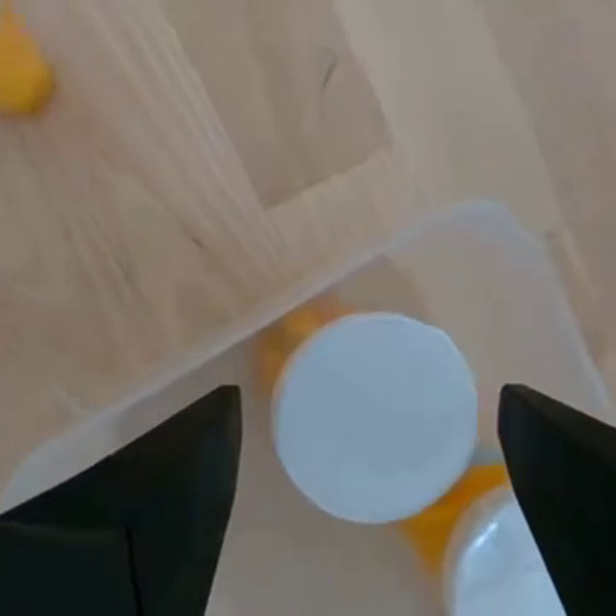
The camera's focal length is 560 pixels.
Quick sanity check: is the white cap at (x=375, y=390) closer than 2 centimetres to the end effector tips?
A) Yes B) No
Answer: A)
